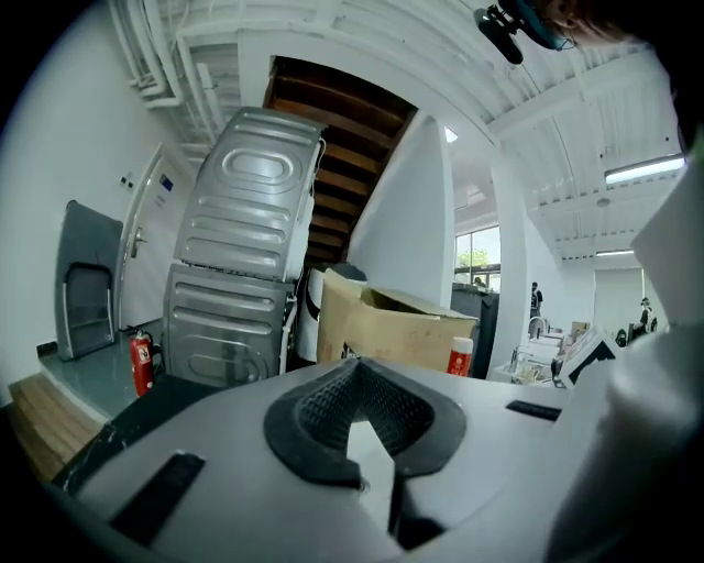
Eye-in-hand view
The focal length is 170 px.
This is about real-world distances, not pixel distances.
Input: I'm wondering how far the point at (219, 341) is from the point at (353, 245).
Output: 205.3 cm
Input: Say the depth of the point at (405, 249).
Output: 123.3 cm
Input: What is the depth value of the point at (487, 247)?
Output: 387.6 cm
